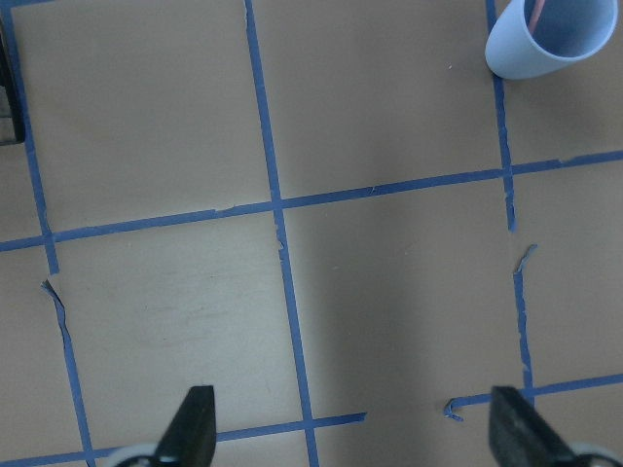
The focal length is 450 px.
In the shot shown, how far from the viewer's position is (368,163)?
1.530ft

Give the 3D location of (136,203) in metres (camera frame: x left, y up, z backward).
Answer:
(0.186, 0.030, -0.468)

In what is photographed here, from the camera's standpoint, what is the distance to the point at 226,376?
1.591ft

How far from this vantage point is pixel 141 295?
476mm

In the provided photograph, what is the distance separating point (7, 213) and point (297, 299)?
0.32 m

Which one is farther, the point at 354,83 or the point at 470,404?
the point at 470,404

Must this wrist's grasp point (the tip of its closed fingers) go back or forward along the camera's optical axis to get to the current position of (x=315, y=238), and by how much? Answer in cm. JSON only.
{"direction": "forward", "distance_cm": 31.2}

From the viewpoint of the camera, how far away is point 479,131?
46.5 cm

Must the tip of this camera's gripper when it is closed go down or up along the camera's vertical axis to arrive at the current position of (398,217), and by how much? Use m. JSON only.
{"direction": "up", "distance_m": 0.074}

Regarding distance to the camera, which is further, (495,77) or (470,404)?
(470,404)

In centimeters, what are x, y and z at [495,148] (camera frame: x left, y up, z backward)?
(-18.7, 8.7, -46.6)

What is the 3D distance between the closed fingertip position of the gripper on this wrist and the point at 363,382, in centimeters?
34.5

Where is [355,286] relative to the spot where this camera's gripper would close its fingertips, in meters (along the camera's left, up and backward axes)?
(-0.031, 0.001, -0.317)

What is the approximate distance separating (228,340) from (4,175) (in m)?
0.29

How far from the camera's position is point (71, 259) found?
1.549 ft

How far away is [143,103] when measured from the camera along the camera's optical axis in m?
0.46

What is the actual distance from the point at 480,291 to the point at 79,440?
464mm

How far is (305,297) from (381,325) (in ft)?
0.28

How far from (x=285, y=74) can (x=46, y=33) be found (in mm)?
245

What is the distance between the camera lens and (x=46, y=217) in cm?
46.8

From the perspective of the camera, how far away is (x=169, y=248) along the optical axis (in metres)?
0.47

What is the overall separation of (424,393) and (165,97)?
414 mm

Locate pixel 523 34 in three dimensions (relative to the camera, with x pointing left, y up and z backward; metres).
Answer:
(-0.166, 0.159, -0.360)

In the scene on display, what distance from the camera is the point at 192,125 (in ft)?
1.51
